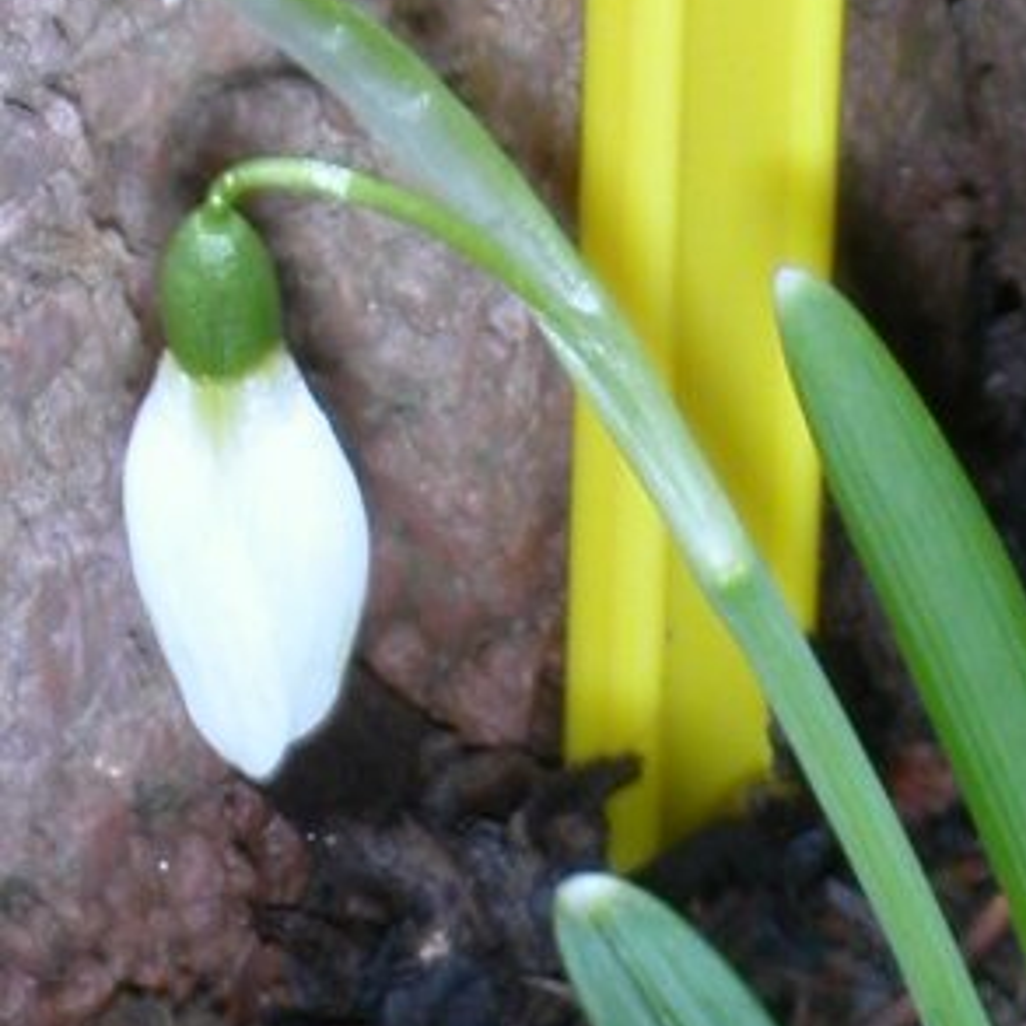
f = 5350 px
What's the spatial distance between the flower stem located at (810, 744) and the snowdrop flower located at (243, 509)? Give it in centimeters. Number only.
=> 3.0
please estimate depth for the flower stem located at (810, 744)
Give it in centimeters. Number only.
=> 26.1
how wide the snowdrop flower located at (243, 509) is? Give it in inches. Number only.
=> 0.4
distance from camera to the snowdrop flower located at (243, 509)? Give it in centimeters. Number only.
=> 26.0
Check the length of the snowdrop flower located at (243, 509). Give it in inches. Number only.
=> 1.1
